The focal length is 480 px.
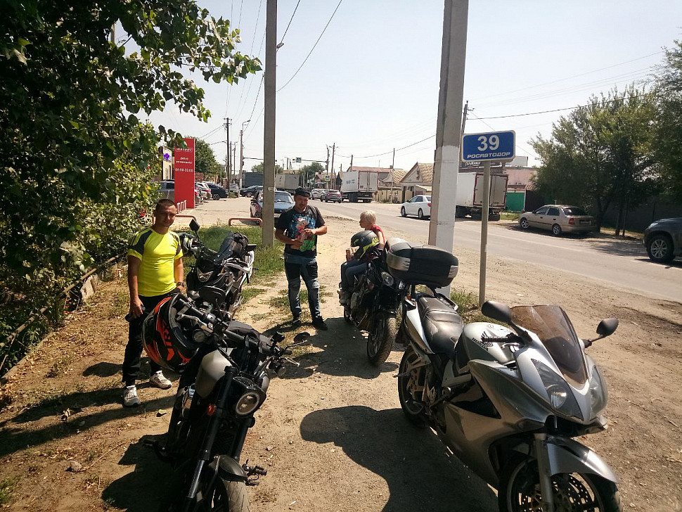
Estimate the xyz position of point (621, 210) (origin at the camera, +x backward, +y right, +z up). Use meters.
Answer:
(-25.19, 14.66, 2.37)

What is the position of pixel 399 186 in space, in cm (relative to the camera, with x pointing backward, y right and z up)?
(-7300, 880, 1050)

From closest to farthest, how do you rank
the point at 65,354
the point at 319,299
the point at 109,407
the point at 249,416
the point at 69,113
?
the point at 249,416 → the point at 69,113 → the point at 109,407 → the point at 65,354 → the point at 319,299

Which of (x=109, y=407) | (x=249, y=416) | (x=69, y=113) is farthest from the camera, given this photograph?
(x=109, y=407)

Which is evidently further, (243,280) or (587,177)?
(587,177)

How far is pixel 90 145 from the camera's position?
3443 millimetres

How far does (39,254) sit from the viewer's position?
3.93 meters

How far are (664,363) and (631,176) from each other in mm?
22560

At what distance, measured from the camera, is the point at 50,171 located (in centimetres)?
330

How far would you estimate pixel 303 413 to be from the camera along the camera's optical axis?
14.6ft

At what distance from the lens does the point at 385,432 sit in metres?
4.15

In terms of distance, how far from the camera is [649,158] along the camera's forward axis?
77.5ft

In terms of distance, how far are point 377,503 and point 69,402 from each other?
3113 mm

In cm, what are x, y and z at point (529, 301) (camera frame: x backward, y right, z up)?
(-844, 331, -79)

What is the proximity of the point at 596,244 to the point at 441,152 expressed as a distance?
15.9 m

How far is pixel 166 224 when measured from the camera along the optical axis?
4.59m

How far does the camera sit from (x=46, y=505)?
10.4ft

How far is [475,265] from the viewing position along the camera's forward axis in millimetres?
12258

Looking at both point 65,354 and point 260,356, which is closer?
point 260,356

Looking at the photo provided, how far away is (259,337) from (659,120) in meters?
22.6

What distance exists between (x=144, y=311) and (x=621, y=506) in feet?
13.2

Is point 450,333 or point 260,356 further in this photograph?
point 450,333

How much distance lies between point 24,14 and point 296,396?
372 cm
